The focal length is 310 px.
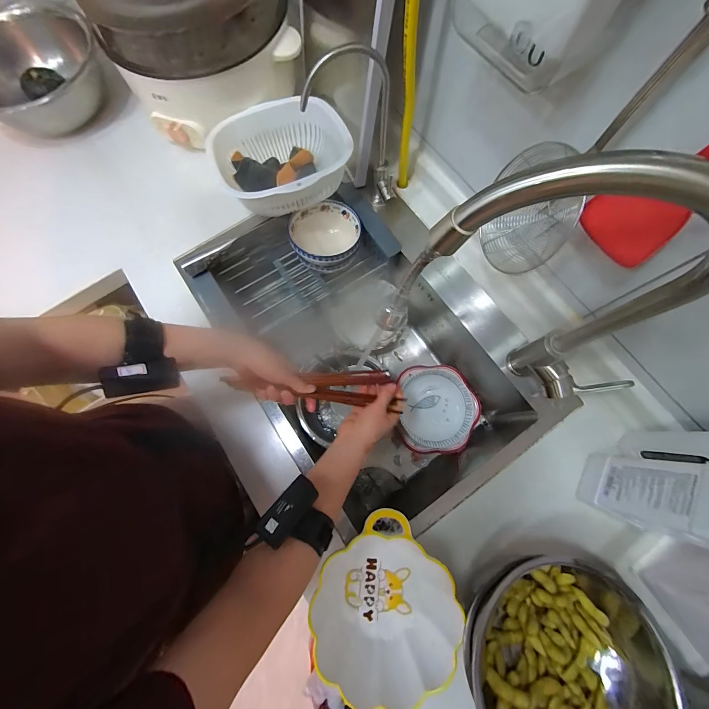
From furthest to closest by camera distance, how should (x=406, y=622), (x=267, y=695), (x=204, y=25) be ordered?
(x=267, y=695)
(x=204, y=25)
(x=406, y=622)

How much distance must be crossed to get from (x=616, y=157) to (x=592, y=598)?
482 millimetres

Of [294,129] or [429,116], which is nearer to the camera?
[429,116]

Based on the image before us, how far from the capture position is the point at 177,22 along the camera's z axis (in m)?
0.479

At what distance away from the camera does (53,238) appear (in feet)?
2.359

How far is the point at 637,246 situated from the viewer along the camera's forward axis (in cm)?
34.0

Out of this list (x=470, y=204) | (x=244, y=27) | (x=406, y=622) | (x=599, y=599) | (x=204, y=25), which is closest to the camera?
(x=470, y=204)

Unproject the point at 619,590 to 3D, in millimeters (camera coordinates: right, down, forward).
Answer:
(298, 266, 350)

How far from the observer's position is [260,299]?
0.680 m

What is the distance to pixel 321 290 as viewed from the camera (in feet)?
2.222

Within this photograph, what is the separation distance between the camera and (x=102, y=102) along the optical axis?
2.252 feet

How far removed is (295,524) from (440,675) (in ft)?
0.849

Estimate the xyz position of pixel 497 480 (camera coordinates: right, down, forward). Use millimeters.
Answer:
(247, 217, 538)

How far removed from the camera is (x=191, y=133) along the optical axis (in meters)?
0.619

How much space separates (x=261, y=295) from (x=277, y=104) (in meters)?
0.365

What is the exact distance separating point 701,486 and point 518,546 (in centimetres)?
23.0

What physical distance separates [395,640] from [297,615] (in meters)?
0.884

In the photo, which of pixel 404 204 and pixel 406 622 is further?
pixel 404 204

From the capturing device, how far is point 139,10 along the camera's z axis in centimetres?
46.1

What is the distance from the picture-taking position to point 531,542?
17.97 inches

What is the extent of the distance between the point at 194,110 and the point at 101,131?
0.293m

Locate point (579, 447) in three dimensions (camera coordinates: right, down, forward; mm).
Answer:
(374, 155, 518)

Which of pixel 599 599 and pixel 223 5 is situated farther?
pixel 223 5
